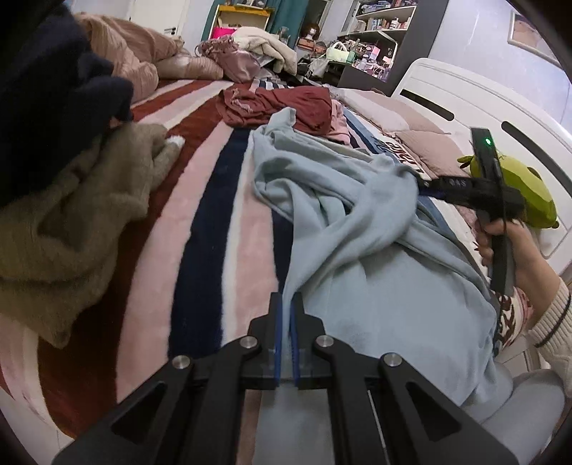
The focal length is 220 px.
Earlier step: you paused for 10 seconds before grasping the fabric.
How far into the scene is the spot at pixel (295,112), counting from the camera? Answer: 37.8 centimetres.
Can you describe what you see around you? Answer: You are looking over a bed with a striped cover, where a piece of light fabric is being held up by black grippers. Other folded or crumpled fabrics lie on the bed, and there are pillows along the right side. Shelves with assorted items stand in the background.
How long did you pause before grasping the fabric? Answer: 10 seconds
From the camera, how far is the striped bed at (200,222)? Answer: Approximately 17.8 centimetres.
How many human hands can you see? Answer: You can see one human hand.
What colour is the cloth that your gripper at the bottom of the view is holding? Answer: Light blue-grey
